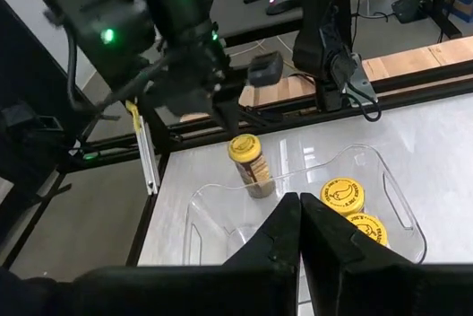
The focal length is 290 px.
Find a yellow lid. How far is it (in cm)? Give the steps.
Position in the image: (343, 190)
Edges: (327, 183), (362, 207)
Apparent size = √((362 - 327)² + (207 - 183)²) = 42 px
Real size ≈ 4.8 cm
Distance = focal length · real size / apparent size = 290 · 4.8 / 42 = 33.1 cm
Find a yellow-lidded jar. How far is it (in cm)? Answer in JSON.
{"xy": [245, 153], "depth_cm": 40.3}
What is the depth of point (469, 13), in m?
2.066
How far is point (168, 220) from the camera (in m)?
0.506
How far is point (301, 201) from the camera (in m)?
0.097
